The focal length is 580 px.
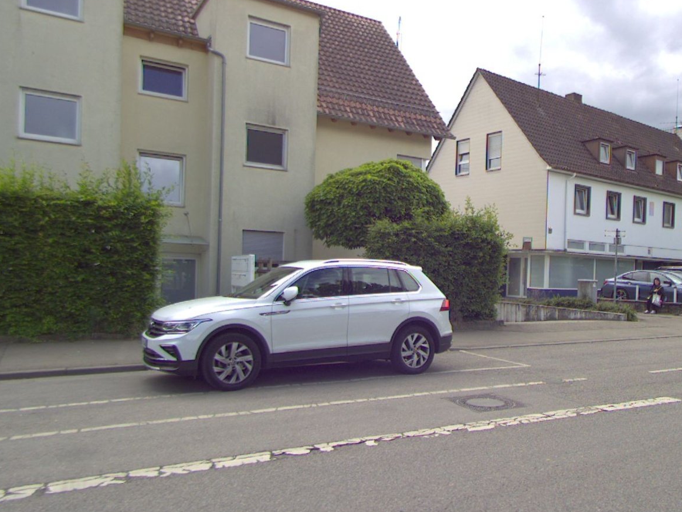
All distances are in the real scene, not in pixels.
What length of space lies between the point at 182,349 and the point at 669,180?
34033 mm

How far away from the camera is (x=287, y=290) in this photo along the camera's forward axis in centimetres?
767

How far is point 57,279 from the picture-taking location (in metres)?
10.8

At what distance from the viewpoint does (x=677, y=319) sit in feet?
53.9

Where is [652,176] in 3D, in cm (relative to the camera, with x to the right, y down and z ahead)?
(1805, -448, 3156)

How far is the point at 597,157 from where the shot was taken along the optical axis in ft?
96.8

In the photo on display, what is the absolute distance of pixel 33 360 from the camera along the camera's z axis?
8801 mm

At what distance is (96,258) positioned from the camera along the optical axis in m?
10.9

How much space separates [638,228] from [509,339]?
2272 cm

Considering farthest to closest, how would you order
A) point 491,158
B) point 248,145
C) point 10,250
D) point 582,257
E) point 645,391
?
point 491,158 → point 582,257 → point 248,145 → point 10,250 → point 645,391

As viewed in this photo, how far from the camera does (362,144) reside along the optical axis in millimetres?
18731

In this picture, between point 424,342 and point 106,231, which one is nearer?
point 424,342

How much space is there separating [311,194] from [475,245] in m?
4.29

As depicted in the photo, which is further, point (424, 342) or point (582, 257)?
point (582, 257)

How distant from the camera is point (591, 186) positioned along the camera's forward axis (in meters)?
28.2

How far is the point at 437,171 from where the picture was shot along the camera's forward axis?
33.1m

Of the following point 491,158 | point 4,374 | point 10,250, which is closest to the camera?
point 4,374

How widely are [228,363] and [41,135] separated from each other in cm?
965

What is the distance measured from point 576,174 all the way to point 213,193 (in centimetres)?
1925

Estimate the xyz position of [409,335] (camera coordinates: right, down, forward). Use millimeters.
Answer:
(1028, 1135, 8495)

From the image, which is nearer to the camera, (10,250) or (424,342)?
(424,342)

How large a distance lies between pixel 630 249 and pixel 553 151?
7723 millimetres

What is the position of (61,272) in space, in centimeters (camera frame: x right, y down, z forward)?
(-486, 29, 1095)
